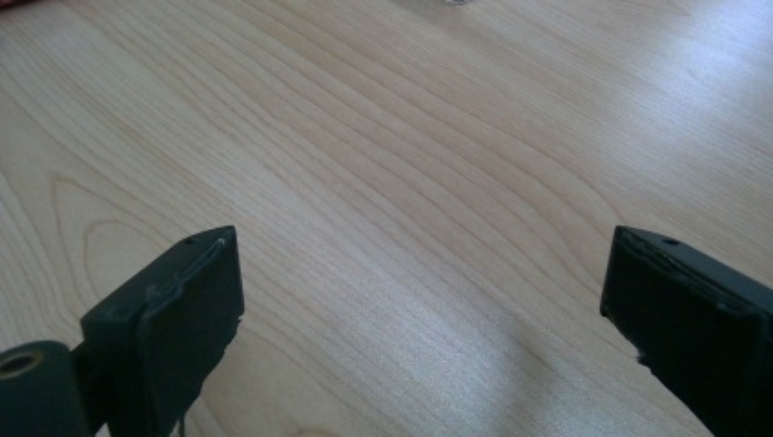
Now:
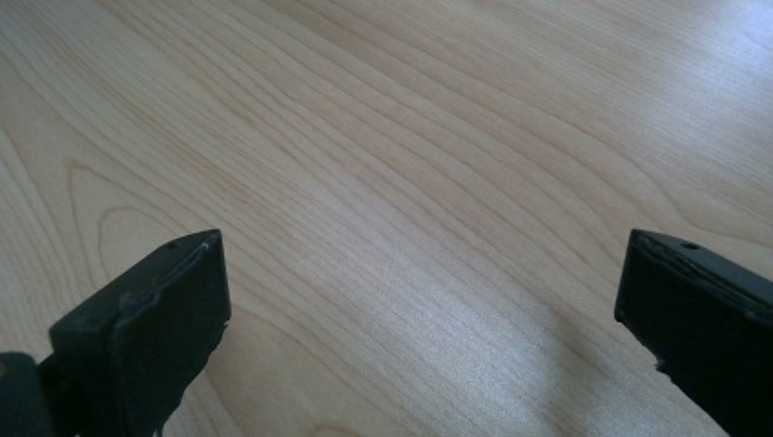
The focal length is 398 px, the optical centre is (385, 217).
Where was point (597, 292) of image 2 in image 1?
[556, 303]
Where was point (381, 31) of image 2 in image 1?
[362, 55]
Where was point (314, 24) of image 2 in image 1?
[297, 46]
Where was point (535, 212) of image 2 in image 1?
[502, 229]
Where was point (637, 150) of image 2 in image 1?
[593, 173]
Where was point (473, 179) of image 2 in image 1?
[446, 198]
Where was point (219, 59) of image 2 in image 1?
[205, 76]
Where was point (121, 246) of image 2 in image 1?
[107, 259]
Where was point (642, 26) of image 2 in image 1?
[599, 59]
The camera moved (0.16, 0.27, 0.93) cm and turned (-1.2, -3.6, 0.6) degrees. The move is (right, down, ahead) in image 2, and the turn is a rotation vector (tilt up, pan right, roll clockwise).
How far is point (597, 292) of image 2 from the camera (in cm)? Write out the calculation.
Match in image 1: (556, 303)
Lens distortion: small
Corrected for the turn = (556, 303) rotated by (1.2, 3.6, -0.6) degrees = (587, 295)
Shift in x = 587 − 597 = -10 px
Pixels from centre = 587 − 385 = 202 px
Depth = (focal length × move right − pixels from centre × move ahead) ÷ shift = (398 × 0.16 − 202 × 0.93) ÷ (-10) = (63.68 − 187.86) ÷ (-10) = -124.18 ÷ (-10) = 12.4 cm
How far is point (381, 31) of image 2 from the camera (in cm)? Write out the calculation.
Match in image 1: (362, 55)
Lens distortion: small
Corrected for the turn = (362, 55) rotated by (1.2, 3.6, -0.6) degrees = (385, 46)
Shift in y = 46 − 31 = 15 px
Pixels from centre = 46 − 217 = -171 px
Depth = (focal length × move down − pixels from centre × move ahead) ÷ shift = (398 × 0.27 − (-171) × 0.93) ÷ 15 = (107.46 − (-159.03)) ÷ 15 = 266.49 ÷ 15 = 17.8 cm
